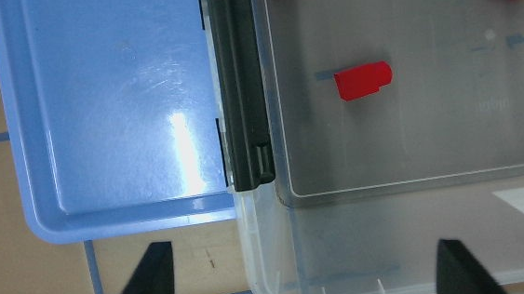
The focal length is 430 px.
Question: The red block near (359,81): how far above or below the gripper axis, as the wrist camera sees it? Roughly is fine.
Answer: 0.03 m up.

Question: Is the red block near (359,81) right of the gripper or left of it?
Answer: Right.

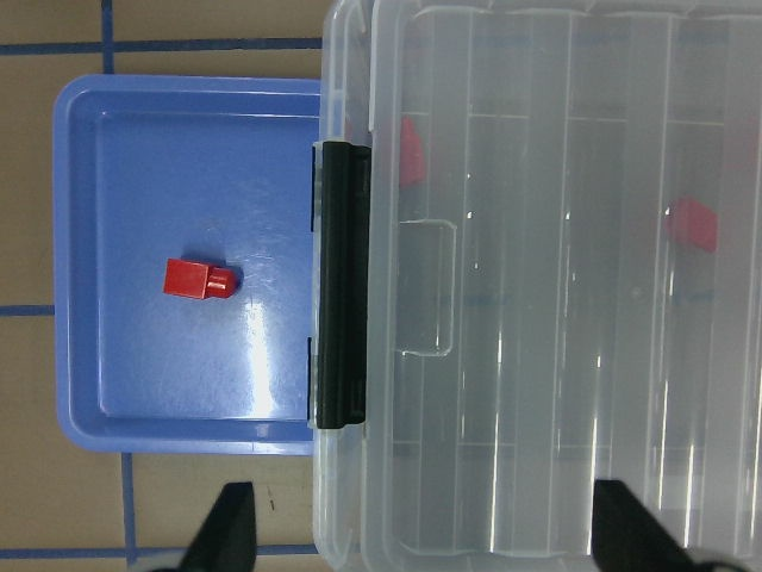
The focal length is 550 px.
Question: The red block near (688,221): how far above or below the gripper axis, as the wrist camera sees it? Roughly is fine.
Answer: 0.08 m up.

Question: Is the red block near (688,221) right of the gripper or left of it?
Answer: Right.

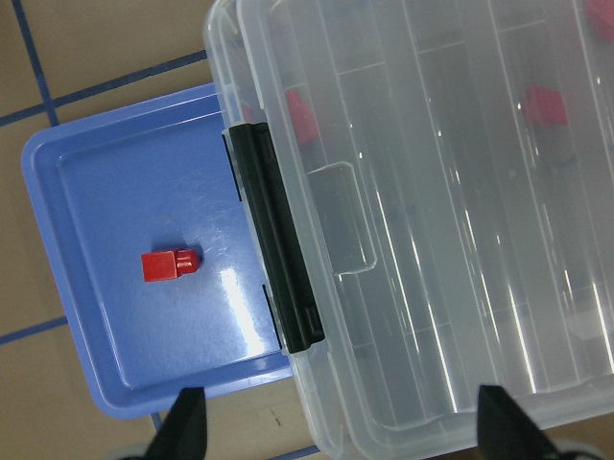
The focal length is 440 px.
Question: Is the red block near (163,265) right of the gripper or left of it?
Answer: Left.

